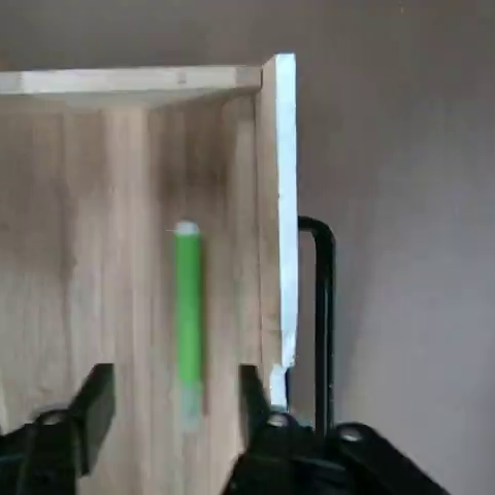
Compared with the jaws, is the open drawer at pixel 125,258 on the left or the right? The open drawer at pixel 125,258? left.
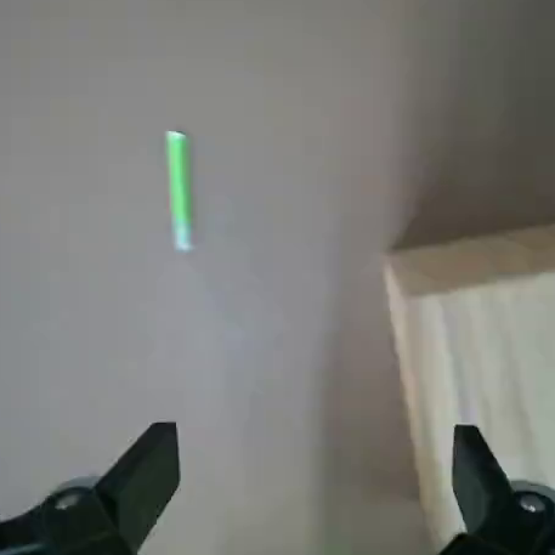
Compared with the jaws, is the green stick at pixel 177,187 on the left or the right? The green stick at pixel 177,187? left.
